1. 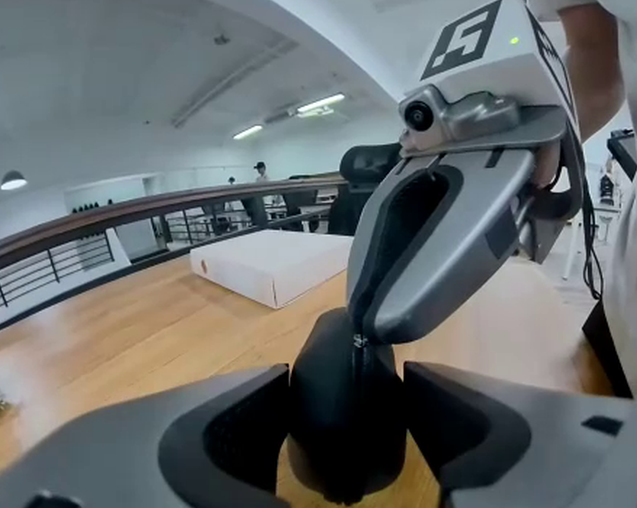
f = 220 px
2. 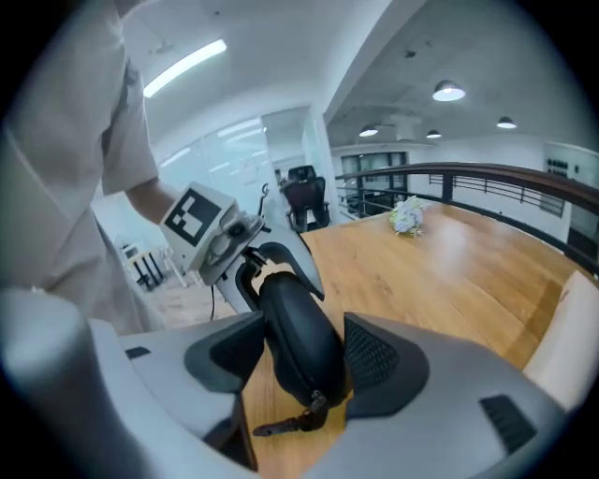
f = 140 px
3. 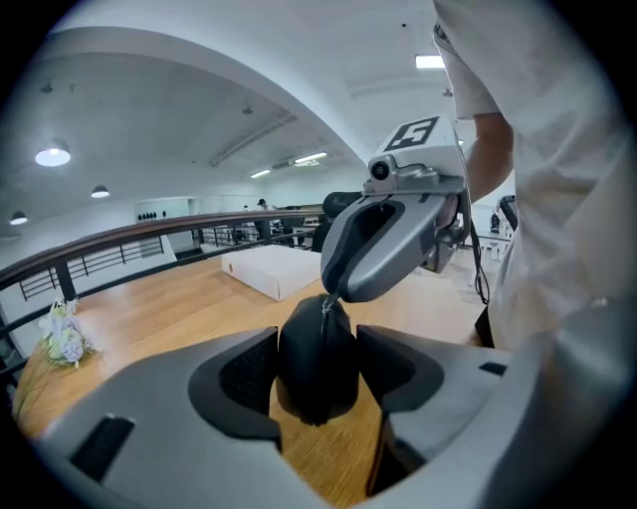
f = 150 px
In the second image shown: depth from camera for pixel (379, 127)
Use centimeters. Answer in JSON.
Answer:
{"estimate_cm": 331.0}
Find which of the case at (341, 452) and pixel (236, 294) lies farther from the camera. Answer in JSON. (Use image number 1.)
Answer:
{"estimate": "pixel (236, 294)"}
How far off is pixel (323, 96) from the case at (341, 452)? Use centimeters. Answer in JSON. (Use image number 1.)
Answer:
{"estimate_cm": 530.7}
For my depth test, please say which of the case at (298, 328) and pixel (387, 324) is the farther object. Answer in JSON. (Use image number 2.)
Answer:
{"estimate": "case at (298, 328)"}
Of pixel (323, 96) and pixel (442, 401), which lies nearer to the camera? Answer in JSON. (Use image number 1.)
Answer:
{"estimate": "pixel (442, 401)"}
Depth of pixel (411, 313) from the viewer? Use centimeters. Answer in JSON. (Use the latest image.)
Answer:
{"estimate_cm": 27.0}
